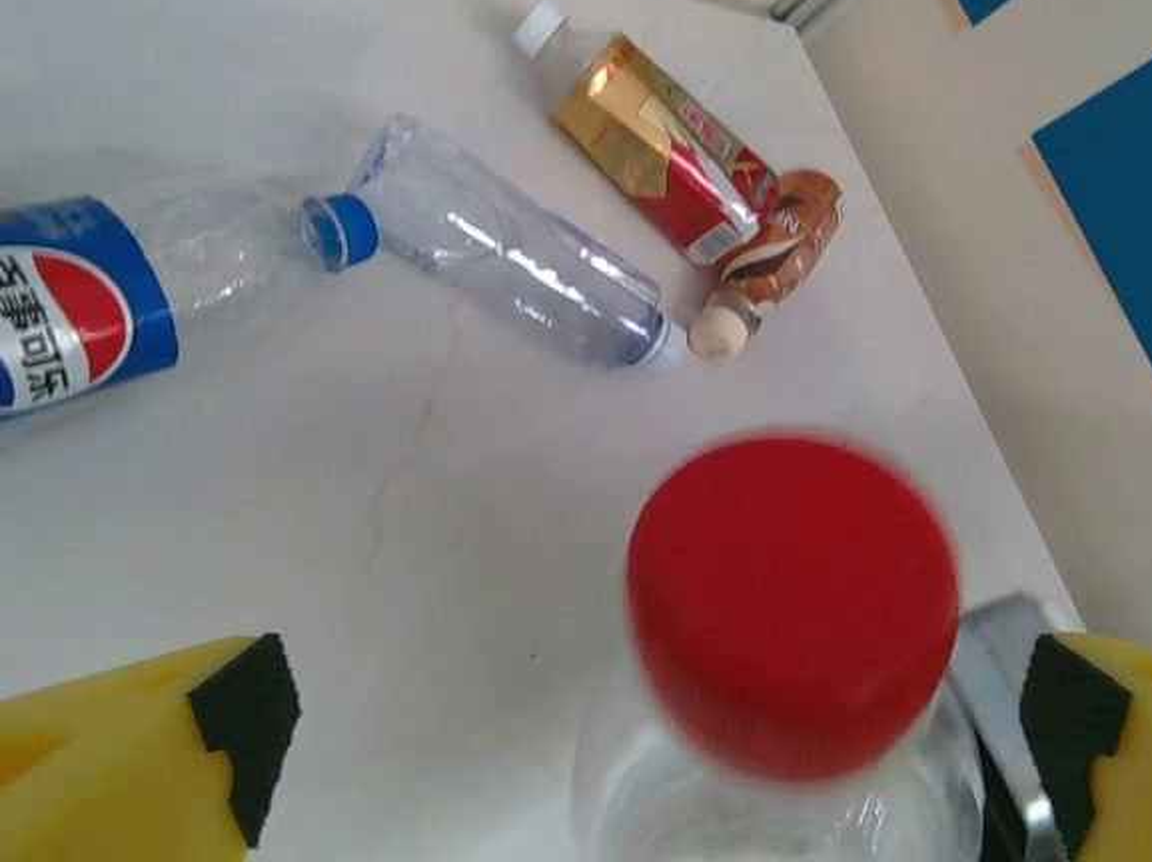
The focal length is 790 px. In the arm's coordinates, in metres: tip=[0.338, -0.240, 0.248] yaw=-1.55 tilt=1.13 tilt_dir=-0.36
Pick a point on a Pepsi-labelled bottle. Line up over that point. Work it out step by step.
Pepsi-labelled bottle: at (126, 282)
Where the gripper would land: (208, 790)
Offset right in the image: about -0.072 m
Offset up in the image: about 0.135 m
Image right, in the arm's axes = (cos(yaw), sin(yaw)) = (cos(-1.55), sin(-1.55)) = (0.021, -1.000)
Image up, in the arm's axes = (-sin(yaw), cos(yaw)) = (1.000, 0.021)
Move = offset right * image right + offset up * image up = -0.072 * (0.021, -1.000) + 0.135 * (1.000, 0.021) = (0.133, 0.075) m
Target = tip + move = (0.338, -0.240) + (0.133, 0.075) = (0.471, -0.165) m
Length of the move = sqrt(0.133^2 + 0.075^2) = 0.153 m
Already lined up (within 0.02 m)? 0.153 >= 0.02, so no
